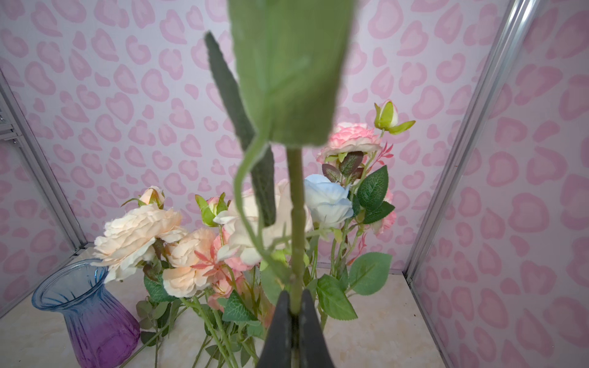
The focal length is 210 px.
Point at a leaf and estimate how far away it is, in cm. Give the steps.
Pixel: (371, 266)
Endpoints: (364, 295), (373, 252)
Span in pixels = sqrt((373 - 364)**2 + (295 - 252)**2) = 44 px
Actual span ~ 4.4 cm
Depth = focal length * actual span / span in pixels = 210 * 4.4 / 44 = 21.0 cm
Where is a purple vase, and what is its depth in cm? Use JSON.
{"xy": [103, 327], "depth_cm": 40.6}
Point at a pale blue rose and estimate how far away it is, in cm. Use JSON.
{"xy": [328, 202], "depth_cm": 19.5}
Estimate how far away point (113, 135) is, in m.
0.59
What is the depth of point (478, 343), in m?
0.47
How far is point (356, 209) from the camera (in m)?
0.25
